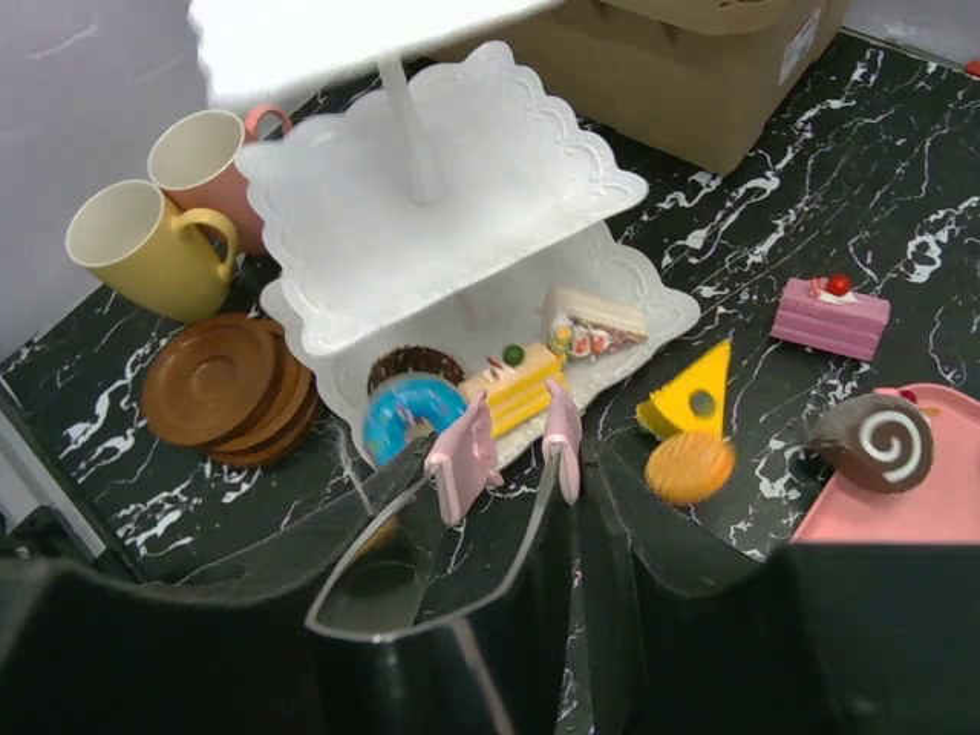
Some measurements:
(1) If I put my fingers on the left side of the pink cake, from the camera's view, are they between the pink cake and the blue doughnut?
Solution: Yes.
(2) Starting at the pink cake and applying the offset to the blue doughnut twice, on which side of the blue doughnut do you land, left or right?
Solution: Left.
